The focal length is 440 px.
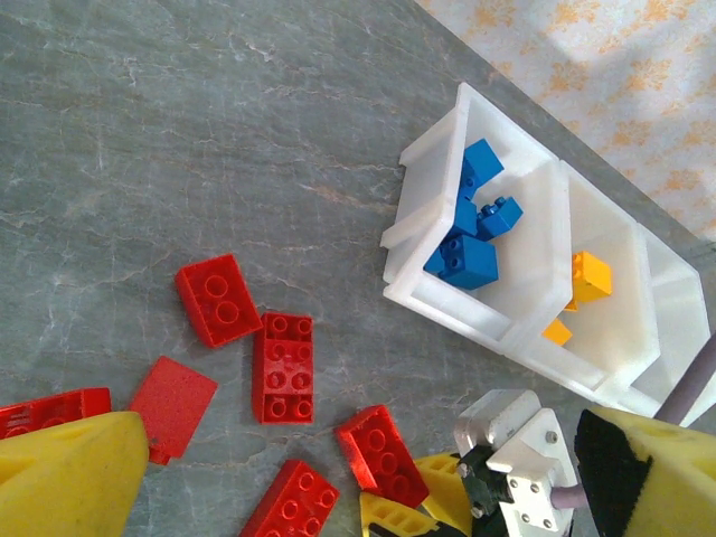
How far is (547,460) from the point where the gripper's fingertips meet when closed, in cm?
12.9

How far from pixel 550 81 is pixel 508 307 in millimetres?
394

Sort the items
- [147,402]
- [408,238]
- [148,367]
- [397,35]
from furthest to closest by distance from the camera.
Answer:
[397,35]
[408,238]
[148,367]
[147,402]

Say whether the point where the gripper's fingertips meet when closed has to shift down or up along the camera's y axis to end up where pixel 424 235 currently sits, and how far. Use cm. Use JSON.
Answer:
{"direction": "up", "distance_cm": 5.7}

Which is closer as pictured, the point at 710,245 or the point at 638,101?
the point at 638,101

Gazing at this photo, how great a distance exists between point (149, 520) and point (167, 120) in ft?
0.770

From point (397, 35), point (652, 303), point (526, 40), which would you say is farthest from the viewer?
point (526, 40)

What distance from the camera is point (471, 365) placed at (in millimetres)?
364

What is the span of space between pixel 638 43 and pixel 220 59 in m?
0.502

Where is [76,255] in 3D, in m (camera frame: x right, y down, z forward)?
(-0.148, -0.007, 0.234)

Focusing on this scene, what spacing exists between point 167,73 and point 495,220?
0.275 metres

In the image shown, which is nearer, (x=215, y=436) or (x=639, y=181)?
(x=215, y=436)

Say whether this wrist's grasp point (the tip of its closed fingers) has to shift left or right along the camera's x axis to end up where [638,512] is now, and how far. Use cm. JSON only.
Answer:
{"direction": "right", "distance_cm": 4.7}

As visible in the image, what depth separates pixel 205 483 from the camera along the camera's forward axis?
0.761 ft

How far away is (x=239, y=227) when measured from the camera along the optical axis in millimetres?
291

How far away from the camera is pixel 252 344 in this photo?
0.887 ft

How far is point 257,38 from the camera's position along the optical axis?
0.354 meters

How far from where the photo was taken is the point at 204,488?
231mm

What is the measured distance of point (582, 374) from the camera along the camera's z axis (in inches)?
14.68

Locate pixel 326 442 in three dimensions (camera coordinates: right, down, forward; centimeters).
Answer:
(-1.7, 10.8, 27.5)

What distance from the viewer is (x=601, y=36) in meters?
0.530

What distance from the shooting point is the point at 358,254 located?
338 millimetres

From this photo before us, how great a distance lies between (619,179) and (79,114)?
0.686 metres

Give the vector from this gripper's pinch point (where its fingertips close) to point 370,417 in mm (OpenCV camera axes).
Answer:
(10, 57, 178)

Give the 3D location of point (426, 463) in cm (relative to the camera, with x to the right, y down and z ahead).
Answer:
(4.8, 12.5, 28.3)

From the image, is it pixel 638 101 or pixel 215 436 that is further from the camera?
pixel 638 101

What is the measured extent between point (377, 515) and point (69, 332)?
19.3cm
